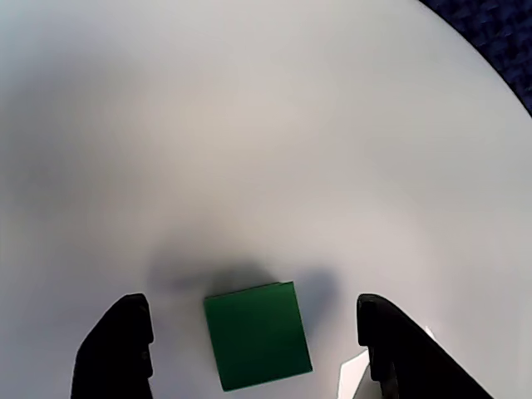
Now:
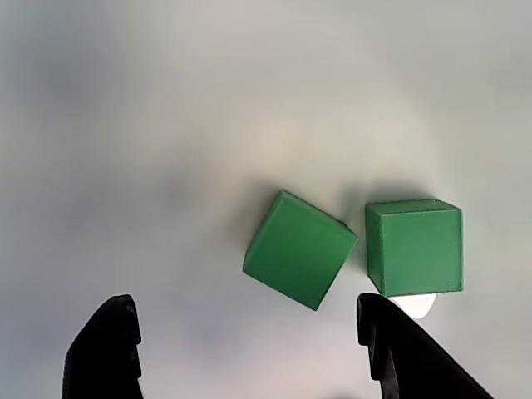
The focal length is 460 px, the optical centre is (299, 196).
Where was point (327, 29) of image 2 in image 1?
[356, 213]
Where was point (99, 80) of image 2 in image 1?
[119, 203]
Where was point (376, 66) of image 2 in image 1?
[393, 257]
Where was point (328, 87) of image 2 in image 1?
[346, 271]
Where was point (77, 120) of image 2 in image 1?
[88, 237]
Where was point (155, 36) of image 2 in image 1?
[187, 176]
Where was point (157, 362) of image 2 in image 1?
out of view
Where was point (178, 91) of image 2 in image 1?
[200, 243]
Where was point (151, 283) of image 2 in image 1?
out of view
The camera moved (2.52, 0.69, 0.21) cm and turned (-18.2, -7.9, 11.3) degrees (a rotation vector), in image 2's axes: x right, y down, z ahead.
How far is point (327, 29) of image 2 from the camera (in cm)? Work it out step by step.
Match in image 1: (356, 213)
Lens distortion: too large to triangulate
Depth by eye ~ 13.4 cm
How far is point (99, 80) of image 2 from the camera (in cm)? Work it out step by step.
Match in image 1: (119, 203)
Lens distortion: too large to triangulate
Depth by eye ~ 13.0 cm
